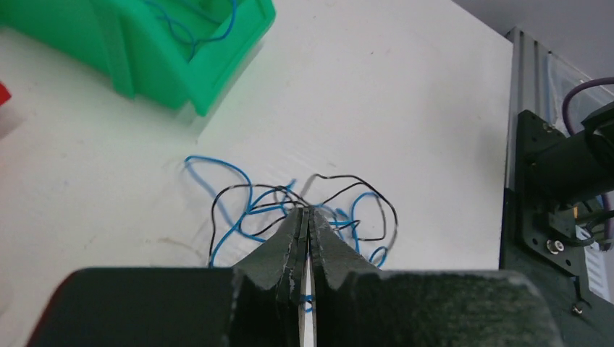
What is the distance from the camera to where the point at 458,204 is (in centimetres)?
28.1

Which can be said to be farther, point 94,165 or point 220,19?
point 220,19

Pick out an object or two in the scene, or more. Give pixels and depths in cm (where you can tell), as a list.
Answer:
- green bin (130, 58): 18.1 cm
- white table (405, 108): 31.2 cm
- blue wire (211, 40)

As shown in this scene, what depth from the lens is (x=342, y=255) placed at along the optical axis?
87 millimetres

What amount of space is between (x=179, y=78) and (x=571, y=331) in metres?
0.36

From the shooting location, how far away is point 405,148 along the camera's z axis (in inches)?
11.31

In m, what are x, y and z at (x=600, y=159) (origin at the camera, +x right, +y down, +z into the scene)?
(0.264, -0.015, 0.275)

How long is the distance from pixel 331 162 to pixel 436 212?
103 mm

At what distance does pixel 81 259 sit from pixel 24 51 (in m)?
0.14

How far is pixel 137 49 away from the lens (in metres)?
0.17

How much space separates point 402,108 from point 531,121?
19.6 centimetres

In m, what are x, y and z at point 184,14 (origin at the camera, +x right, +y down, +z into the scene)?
(-0.100, -0.133, 0.257)

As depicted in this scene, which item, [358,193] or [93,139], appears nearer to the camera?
[93,139]

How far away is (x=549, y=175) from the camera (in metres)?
0.31

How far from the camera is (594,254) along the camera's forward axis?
0.32 m

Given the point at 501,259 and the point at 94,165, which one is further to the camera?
the point at 501,259

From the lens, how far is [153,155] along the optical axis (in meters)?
0.20

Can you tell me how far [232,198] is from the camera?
20.9 cm
